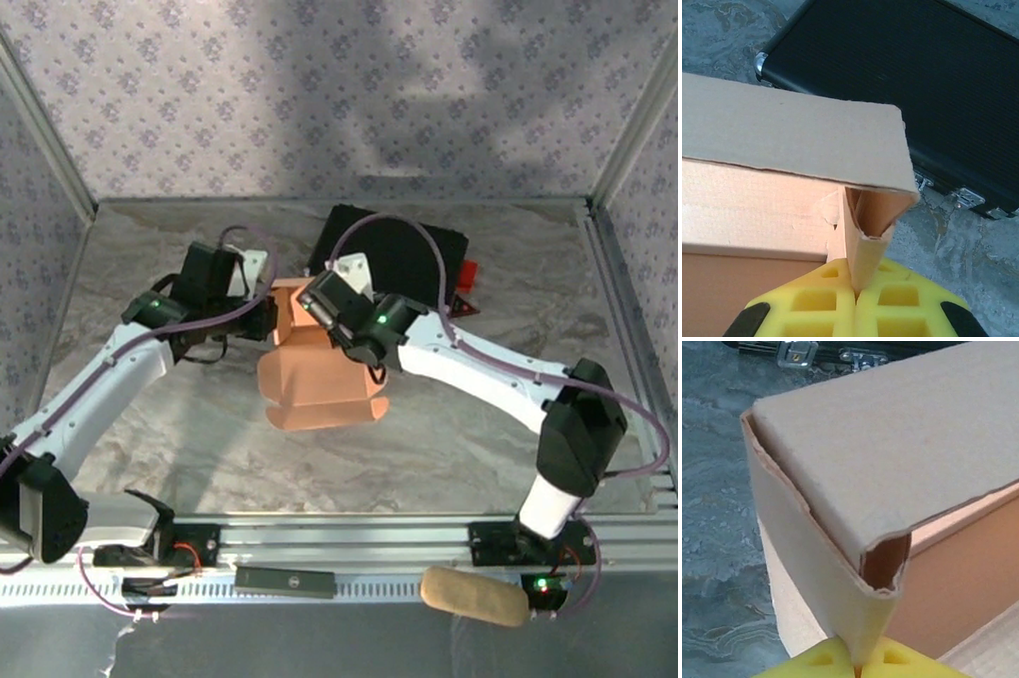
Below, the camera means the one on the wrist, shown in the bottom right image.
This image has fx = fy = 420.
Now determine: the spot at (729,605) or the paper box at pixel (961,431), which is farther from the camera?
The spot at (729,605).
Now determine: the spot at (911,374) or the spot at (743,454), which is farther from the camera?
The spot at (743,454).
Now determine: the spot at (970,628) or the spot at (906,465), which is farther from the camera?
The spot at (970,628).
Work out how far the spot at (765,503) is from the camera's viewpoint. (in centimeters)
Roughly 9.0 cm.
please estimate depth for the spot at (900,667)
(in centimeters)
Roughly 7.5 cm.
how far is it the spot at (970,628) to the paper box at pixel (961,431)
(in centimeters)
Roughly 11.8 cm.
